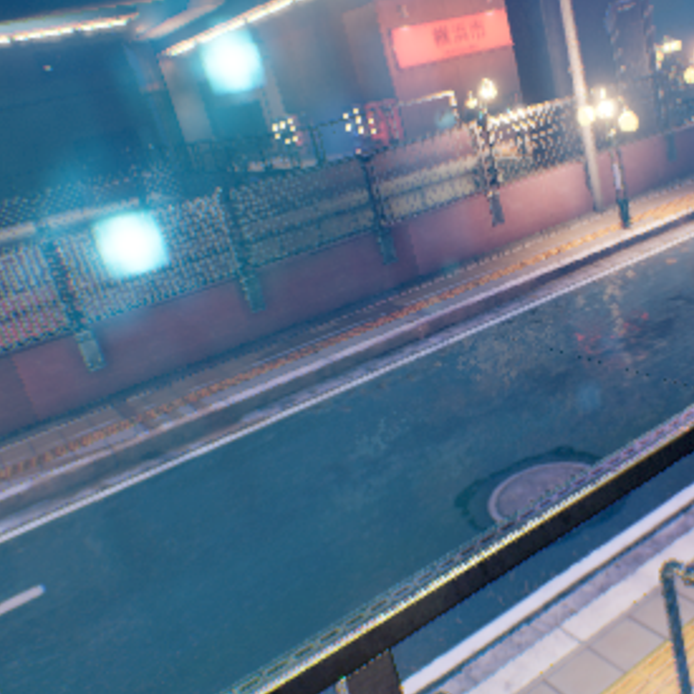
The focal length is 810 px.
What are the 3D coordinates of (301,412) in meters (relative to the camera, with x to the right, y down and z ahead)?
(-0.46, 0.78, 10.12)

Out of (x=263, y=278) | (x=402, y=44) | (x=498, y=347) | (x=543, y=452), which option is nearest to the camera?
(x=543, y=452)

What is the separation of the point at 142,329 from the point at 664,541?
825cm

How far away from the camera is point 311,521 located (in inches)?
297

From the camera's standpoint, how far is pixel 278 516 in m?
7.81

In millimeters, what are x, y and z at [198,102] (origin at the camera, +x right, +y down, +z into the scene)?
(-7191, -12603, 43409)

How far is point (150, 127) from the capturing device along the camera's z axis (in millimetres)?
55071

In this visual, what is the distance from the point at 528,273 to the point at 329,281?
3137mm

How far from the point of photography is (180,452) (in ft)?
32.7

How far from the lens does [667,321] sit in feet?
31.2

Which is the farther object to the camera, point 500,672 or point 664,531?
point 664,531

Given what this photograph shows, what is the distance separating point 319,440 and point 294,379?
5.47 ft

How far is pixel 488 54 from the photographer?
34751mm

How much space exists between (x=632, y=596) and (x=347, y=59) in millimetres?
34739

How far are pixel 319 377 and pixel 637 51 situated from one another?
11236 mm

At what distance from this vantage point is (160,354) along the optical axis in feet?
39.7

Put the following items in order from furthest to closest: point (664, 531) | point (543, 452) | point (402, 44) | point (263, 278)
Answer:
1. point (402, 44)
2. point (263, 278)
3. point (543, 452)
4. point (664, 531)

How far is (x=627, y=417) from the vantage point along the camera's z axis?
297 inches

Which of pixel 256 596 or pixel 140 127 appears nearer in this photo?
pixel 256 596

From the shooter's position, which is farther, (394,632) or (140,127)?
(140,127)

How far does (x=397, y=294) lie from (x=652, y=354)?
5.26 metres

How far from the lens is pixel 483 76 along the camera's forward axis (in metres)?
34.8

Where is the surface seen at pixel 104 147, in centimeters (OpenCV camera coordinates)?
(-1498, -1299, 5611)
